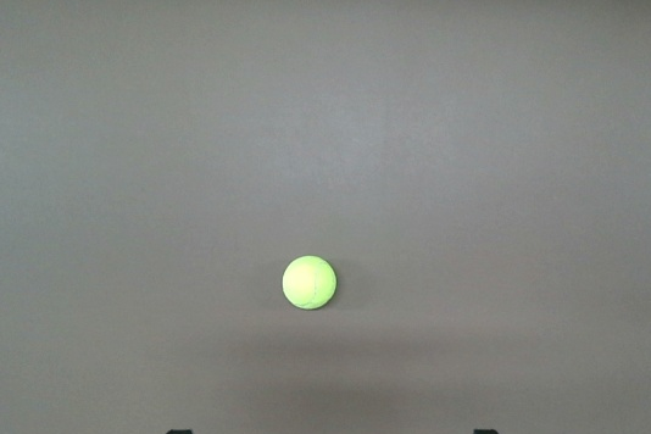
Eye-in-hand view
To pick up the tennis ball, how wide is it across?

About 6.4cm.

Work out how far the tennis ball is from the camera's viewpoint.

About 56.9cm.

